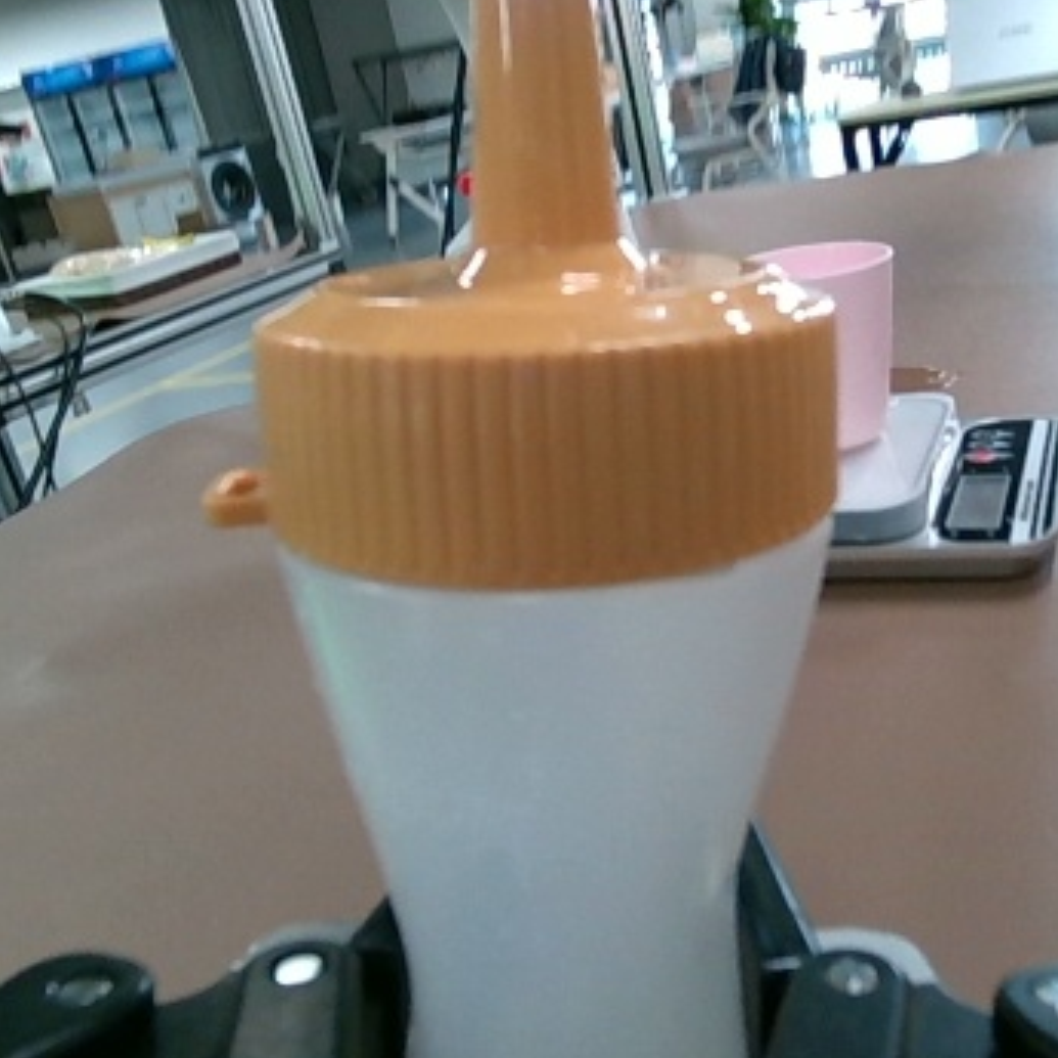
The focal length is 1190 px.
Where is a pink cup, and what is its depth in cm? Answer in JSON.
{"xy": [851, 271], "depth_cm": 49.8}
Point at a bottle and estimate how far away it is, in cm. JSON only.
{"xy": [544, 486], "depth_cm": 8.0}
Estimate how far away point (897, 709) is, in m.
0.400
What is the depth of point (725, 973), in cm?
10.5
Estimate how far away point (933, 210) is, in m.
1.288
